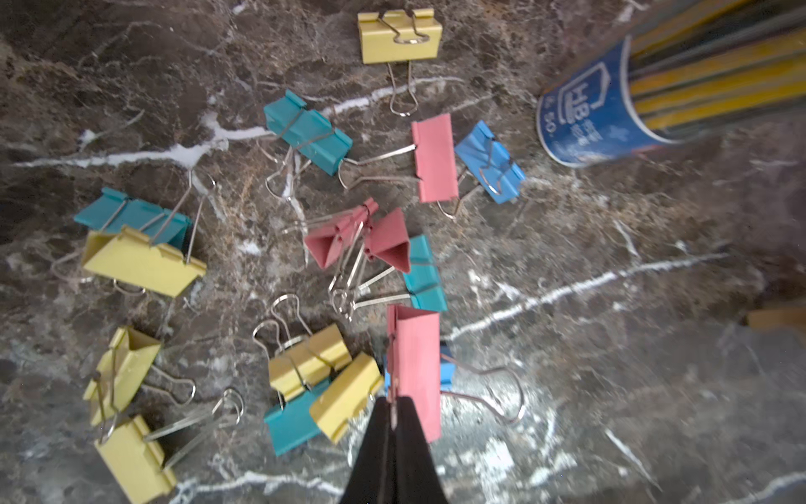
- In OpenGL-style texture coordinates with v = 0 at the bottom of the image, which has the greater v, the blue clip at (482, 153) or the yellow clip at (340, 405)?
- The blue clip
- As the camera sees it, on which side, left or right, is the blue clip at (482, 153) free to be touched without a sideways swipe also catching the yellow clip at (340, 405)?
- Right
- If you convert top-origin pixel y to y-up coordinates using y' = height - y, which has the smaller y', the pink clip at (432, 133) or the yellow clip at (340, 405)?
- The yellow clip
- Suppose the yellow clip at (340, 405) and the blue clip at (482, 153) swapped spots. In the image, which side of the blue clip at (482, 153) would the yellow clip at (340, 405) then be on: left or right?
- Right
